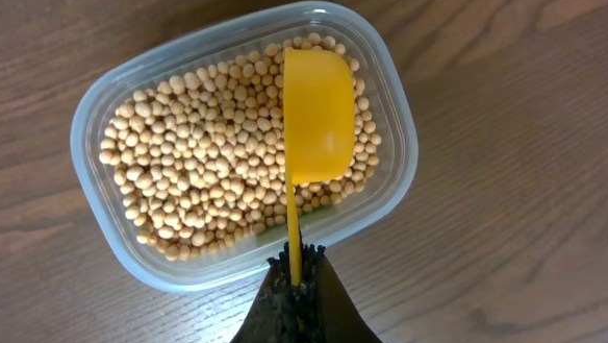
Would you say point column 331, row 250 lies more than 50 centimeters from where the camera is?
No.

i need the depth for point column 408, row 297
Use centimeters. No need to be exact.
Roughly 26 centimeters.

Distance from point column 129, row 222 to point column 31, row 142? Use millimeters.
Roughly 113 millimeters.

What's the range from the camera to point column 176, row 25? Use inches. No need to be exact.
Roughly 9 inches.

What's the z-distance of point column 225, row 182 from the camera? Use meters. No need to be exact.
Roughly 0.18 meters.

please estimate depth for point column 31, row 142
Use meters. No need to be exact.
Roughly 0.21 meters.

